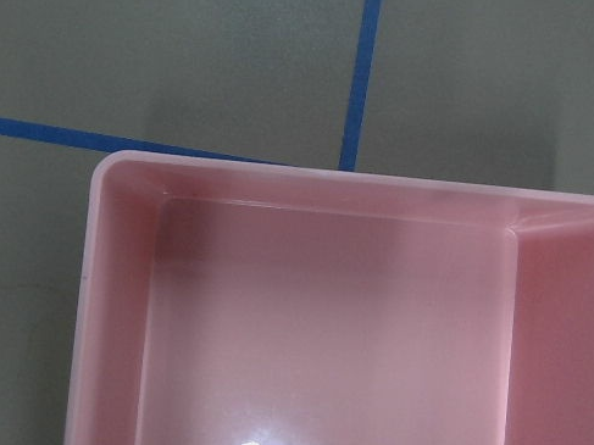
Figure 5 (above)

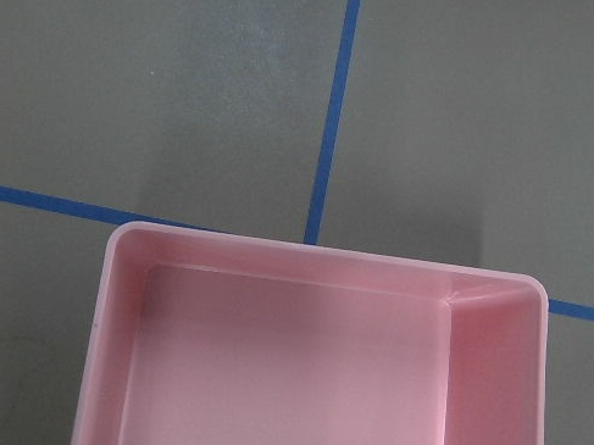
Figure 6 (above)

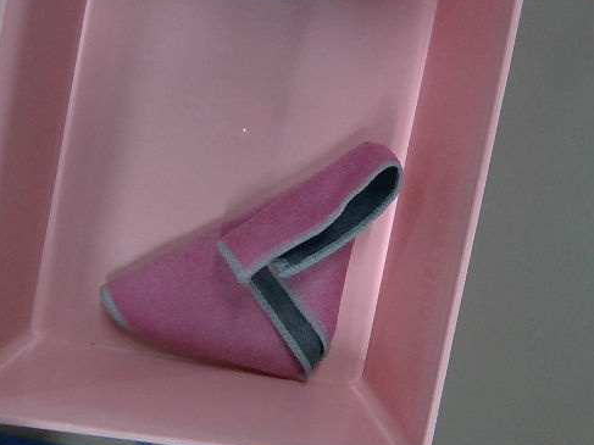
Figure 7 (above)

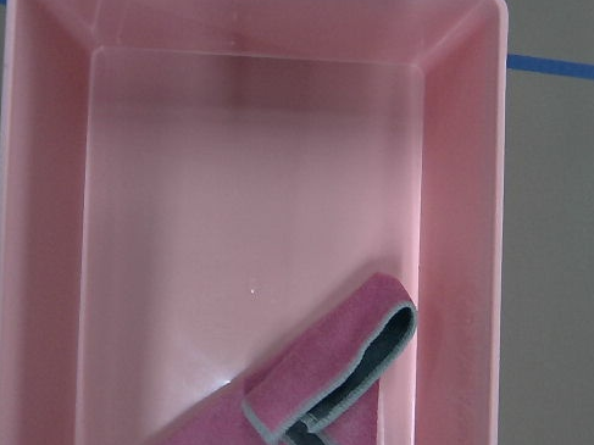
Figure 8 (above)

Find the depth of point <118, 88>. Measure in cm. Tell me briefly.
36.9 cm or so.
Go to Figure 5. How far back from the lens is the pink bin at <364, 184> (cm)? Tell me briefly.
Roughly 24.9 cm from the viewpoint.
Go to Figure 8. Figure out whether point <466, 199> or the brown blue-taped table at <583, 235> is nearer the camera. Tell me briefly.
That's point <466, 199>.
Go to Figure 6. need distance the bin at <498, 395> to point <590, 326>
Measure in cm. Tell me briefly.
Close to 13.6 cm.
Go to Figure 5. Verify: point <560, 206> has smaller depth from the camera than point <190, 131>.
yep
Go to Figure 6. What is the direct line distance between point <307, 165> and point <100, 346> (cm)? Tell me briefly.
It comes to 20.2 cm.
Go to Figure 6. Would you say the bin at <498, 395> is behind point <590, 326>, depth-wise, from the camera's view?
nope
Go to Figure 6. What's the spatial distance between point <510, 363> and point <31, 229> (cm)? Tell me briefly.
They're about 32.2 cm apart.
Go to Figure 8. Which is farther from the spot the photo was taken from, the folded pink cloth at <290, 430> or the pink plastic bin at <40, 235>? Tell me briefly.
Looks like the folded pink cloth.
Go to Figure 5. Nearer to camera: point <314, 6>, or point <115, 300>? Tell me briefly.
Should be point <115, 300>.
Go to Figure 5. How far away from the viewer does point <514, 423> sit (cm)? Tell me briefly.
Depth: 34.0 cm.
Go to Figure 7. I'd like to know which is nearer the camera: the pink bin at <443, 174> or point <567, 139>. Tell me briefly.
The pink bin at <443, 174> is closer to the camera.
